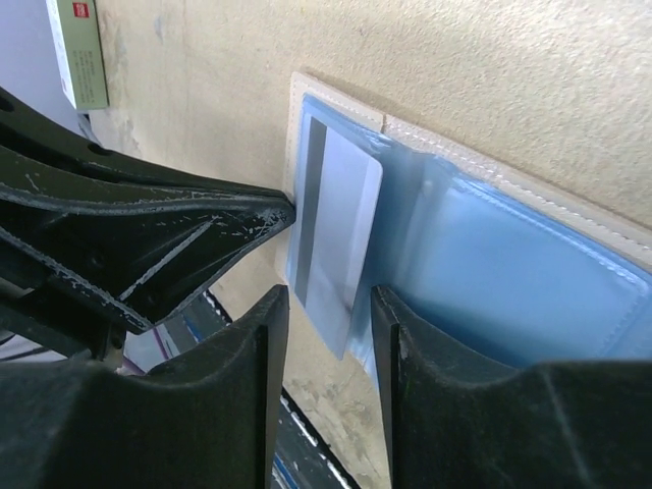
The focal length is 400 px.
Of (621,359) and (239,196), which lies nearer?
(621,359)

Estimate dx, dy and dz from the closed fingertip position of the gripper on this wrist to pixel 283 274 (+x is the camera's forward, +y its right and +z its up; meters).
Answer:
(0.066, -0.025, 0.003)

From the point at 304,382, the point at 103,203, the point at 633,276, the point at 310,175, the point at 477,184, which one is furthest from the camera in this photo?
the point at 304,382

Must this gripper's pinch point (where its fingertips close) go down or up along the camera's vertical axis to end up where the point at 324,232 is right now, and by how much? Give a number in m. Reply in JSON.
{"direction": "up", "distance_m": 0.023}

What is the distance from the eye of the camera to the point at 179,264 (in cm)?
16.9

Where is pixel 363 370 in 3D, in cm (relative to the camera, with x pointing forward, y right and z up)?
(18.0, 1.4, -5.4)

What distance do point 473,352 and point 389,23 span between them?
10.0 centimetres

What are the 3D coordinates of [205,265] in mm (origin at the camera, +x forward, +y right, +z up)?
(175, -56, -7)

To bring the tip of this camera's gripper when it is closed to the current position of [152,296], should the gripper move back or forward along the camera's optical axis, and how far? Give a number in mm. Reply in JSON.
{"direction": "forward", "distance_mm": 21}

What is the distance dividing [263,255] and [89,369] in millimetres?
197

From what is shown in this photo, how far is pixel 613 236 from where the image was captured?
8.8 centimetres

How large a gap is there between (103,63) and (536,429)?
514 mm

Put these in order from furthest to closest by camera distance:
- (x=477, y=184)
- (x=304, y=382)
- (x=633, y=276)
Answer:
(x=304, y=382)
(x=477, y=184)
(x=633, y=276)

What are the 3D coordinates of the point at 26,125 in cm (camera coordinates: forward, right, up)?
(13.9, -10.8, 4.4)

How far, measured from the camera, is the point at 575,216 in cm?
9.4

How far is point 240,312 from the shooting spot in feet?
0.933

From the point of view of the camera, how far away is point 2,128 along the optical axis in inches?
5.19

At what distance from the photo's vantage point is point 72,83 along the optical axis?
41.4 centimetres

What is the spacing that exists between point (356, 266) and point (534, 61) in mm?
85

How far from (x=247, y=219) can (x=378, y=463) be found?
12.9 cm

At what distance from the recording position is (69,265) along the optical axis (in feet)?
0.465

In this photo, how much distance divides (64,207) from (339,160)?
0.304ft

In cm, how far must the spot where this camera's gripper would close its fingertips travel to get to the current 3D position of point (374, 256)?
2.2

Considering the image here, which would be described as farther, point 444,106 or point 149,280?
point 149,280

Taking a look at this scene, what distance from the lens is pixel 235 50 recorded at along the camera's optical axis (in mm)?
199

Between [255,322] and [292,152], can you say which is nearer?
[255,322]

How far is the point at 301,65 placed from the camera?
161 mm
